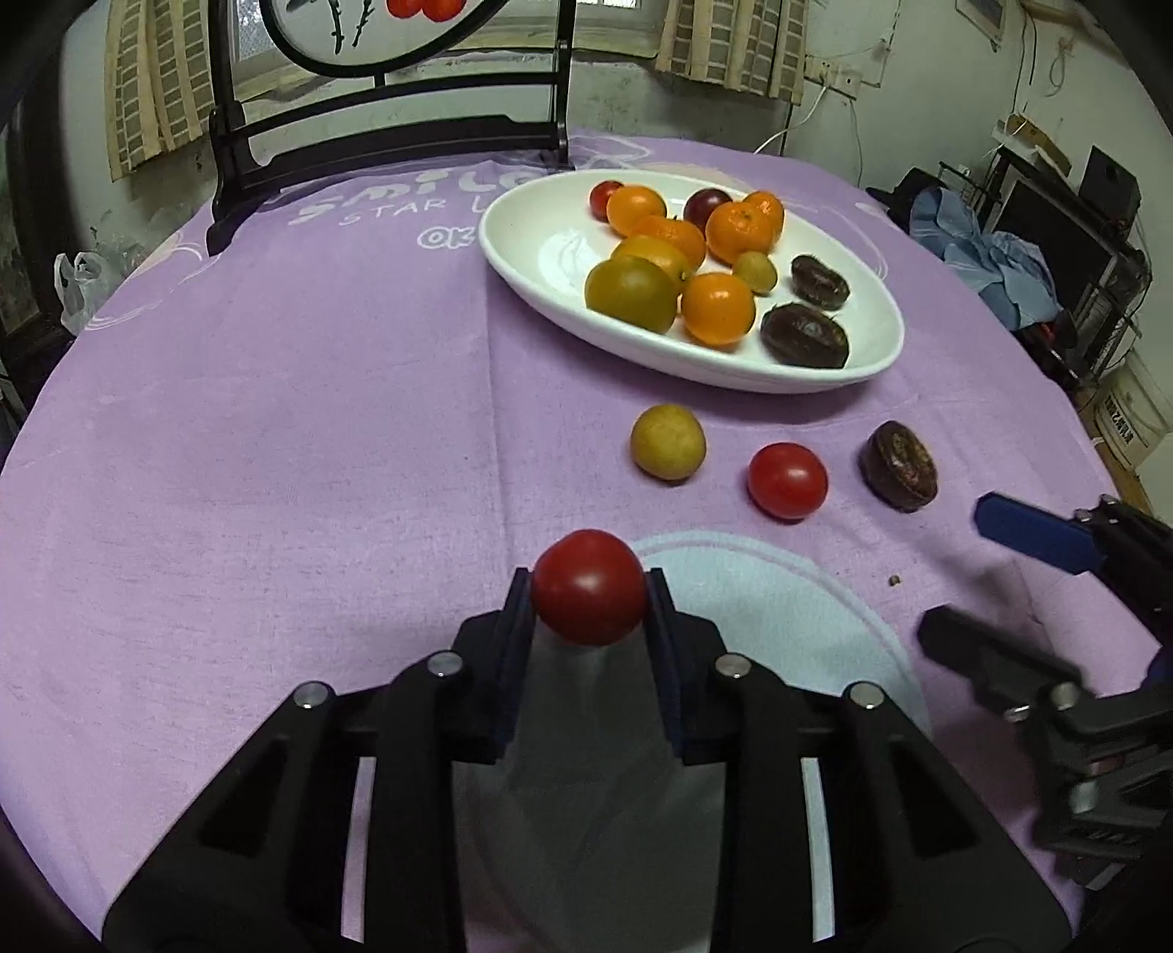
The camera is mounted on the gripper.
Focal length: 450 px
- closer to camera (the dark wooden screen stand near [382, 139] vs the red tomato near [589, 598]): the red tomato
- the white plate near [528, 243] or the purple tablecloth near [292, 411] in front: the purple tablecloth
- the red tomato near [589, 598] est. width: 0.028m
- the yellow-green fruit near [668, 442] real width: 0.027m
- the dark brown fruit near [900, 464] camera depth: 0.155m
